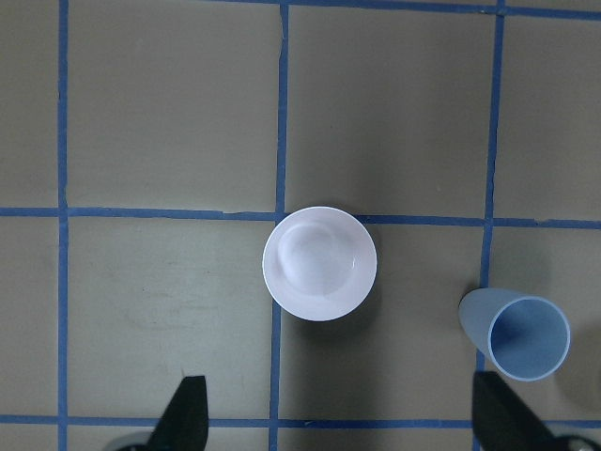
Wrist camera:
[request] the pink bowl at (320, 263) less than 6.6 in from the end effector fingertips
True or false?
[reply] false
